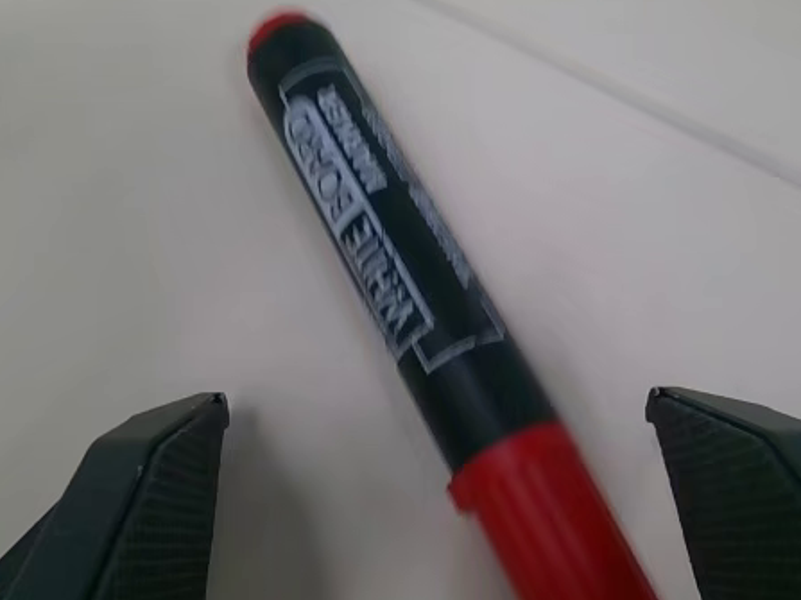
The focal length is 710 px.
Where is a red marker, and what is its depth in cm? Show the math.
Pixel: (450, 342)
Opposite edges: (401, 376), (502, 321)
Span in pixels = sqrt((502 - 401)**2 + (376 - 321)**2) = 115 px
Physical span ~ 1.8 cm
Distance = focal length * physical span / span in pixels = 710 * 1.8 / 115 = 11.1 cm
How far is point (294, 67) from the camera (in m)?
0.131
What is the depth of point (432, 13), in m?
0.169
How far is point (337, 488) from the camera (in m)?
0.113
